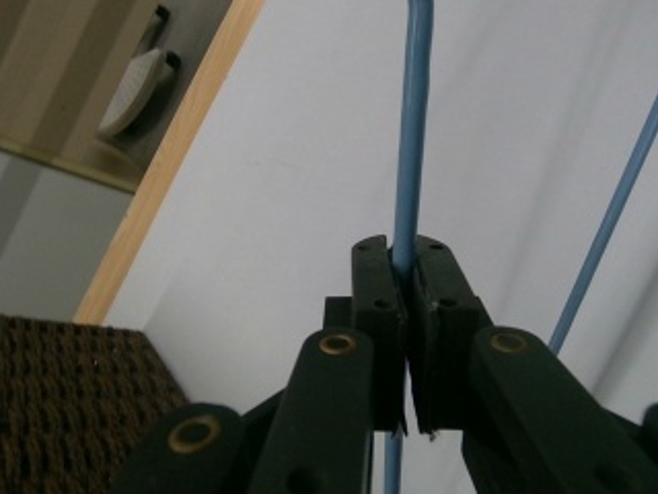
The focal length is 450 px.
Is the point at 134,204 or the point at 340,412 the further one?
the point at 134,204

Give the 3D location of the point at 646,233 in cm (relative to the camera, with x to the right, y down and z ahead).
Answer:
(12.7, -0.5, 17.1)

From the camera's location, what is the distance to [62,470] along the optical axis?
0.216m

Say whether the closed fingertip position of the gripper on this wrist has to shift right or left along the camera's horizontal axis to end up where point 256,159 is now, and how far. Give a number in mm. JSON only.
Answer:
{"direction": "left", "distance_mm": 69}

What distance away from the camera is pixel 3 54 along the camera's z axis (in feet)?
3.567

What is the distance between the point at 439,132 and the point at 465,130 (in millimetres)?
15

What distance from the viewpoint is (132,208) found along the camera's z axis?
0.480 meters

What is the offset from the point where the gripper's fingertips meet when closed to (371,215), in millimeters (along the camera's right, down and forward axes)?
(10, -26, 145)

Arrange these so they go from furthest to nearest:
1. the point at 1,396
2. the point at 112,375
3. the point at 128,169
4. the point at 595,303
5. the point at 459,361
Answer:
the point at 128,169, the point at 112,375, the point at 1,396, the point at 595,303, the point at 459,361

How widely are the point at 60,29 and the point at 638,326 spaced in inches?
54.08

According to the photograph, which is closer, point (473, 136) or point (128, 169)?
point (473, 136)

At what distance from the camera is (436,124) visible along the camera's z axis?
9.61 inches

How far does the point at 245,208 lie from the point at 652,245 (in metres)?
0.250

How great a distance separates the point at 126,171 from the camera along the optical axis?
1.521 m

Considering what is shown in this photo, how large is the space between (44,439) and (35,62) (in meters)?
1.209

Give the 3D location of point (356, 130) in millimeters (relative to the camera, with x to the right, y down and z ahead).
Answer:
(18, -73, 280)

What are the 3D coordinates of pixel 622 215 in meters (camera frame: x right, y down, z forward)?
(0.121, -0.013, 0.177)

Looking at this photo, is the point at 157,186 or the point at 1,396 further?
the point at 157,186

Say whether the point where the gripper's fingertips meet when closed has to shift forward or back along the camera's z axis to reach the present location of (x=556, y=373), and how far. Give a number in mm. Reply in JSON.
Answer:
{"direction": "back", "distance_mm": 51}

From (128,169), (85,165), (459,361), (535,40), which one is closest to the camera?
(459,361)

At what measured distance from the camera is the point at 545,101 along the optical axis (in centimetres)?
20.8

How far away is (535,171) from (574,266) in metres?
0.048

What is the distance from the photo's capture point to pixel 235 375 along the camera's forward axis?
0.298 meters

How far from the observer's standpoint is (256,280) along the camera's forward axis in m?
0.307

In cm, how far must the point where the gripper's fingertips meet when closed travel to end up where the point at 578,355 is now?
11.3

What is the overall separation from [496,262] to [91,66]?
4.341ft

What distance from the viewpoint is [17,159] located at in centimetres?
117.0
